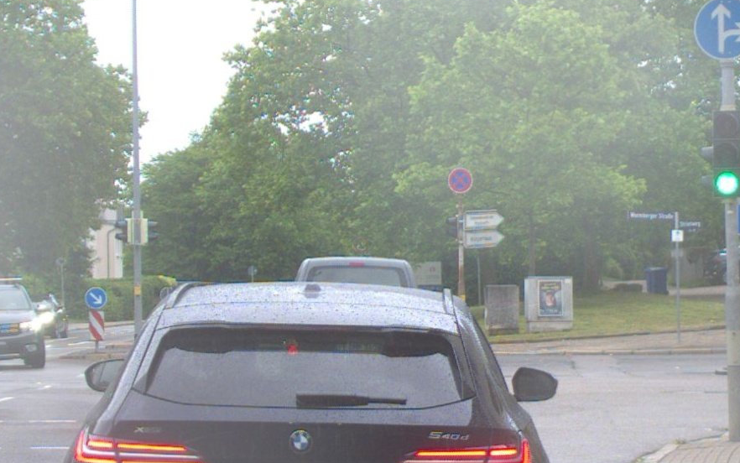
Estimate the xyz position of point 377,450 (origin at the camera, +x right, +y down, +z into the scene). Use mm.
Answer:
(24, 750, 9893)

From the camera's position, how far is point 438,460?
9.93 metres

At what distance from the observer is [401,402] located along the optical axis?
1000 centimetres

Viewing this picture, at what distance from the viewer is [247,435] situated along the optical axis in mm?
9892

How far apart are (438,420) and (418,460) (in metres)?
0.16

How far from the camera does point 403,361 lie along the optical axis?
10.0m

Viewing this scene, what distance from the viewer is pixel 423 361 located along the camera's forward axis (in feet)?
32.9

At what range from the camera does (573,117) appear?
76571mm

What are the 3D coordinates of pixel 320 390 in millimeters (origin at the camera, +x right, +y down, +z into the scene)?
(-171, 548, 9980)

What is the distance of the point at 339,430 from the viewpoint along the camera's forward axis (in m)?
9.92

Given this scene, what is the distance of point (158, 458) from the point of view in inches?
392

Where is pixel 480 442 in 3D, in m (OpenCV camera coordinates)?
(0.38, 0.73, 9.94)

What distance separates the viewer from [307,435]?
9.86 metres
